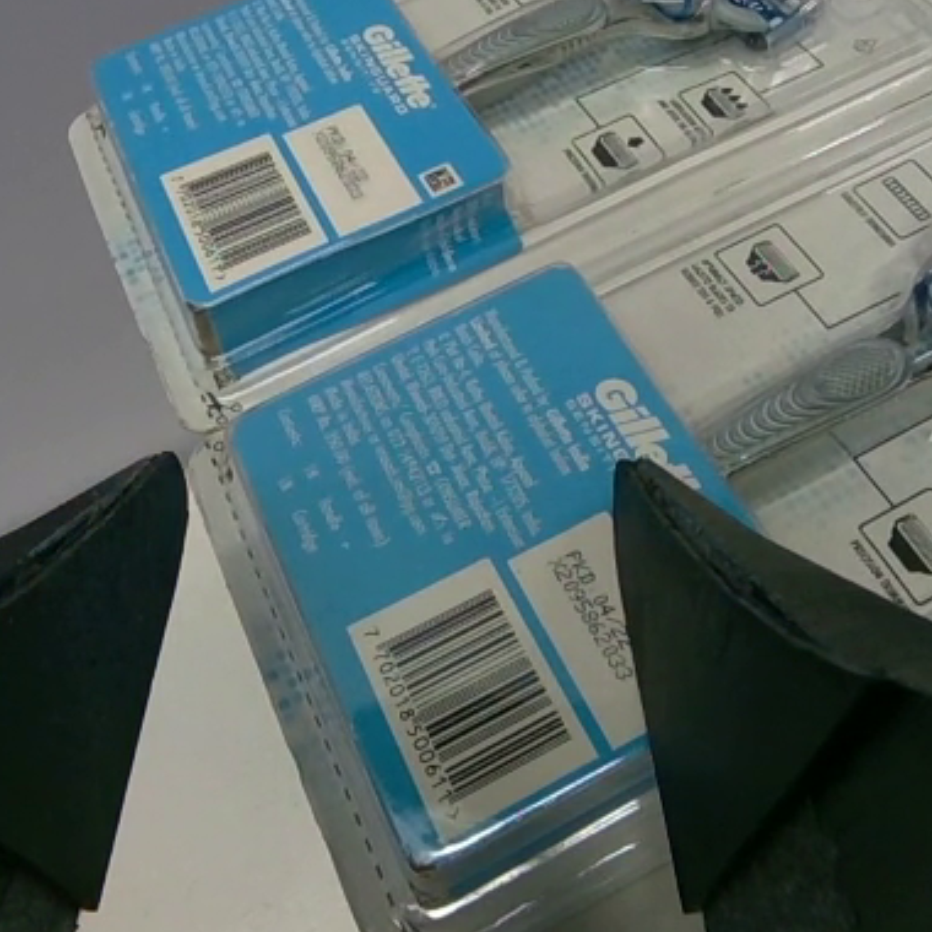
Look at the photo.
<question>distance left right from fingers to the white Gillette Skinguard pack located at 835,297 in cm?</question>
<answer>right: 8.1</answer>
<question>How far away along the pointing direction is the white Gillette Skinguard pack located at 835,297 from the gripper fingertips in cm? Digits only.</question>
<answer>4.6</answer>
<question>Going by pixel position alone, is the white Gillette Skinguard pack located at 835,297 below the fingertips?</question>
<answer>no</answer>
